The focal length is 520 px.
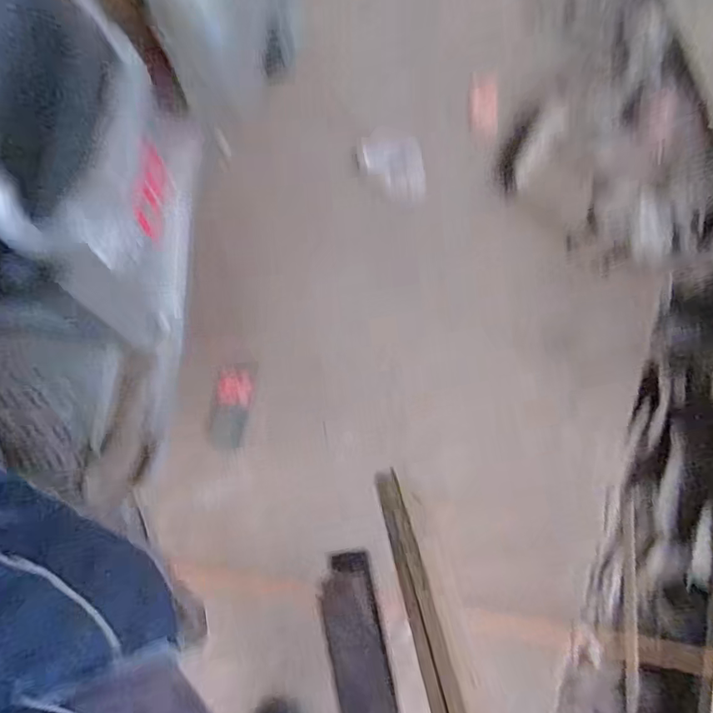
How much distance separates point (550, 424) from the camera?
108.0 centimetres

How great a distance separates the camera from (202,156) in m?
0.91

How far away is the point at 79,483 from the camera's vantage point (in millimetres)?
831

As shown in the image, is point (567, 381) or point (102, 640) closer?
point (102, 640)

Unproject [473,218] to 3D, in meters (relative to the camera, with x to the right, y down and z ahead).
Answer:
(0.263, -0.309, 1.172)

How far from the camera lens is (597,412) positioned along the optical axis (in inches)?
43.81

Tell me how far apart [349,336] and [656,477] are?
0.70m

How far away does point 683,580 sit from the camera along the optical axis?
1.00 meters

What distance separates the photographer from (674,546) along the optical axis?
1026 millimetres

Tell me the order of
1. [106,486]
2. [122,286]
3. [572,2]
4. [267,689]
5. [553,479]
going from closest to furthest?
[122,286], [106,486], [267,689], [553,479], [572,2]

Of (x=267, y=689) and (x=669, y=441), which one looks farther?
(x=669, y=441)

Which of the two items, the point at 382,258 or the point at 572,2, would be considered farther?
the point at 572,2

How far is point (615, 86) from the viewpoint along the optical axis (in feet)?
4.37

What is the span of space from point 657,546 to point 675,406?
30.4cm

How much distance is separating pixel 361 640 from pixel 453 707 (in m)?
0.10

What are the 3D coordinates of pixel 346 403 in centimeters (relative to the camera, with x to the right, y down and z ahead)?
(-2.1, 9.7, 107.7)

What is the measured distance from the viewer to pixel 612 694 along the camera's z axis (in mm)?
990

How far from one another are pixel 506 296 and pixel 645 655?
2.453 feet

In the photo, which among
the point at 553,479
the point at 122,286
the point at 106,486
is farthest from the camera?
the point at 553,479

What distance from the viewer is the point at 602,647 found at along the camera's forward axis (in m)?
1.01

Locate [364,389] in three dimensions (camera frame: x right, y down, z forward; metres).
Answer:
(0.016, 0.067, 1.071)

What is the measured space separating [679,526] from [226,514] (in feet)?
2.95

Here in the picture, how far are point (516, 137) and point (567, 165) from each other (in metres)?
0.14
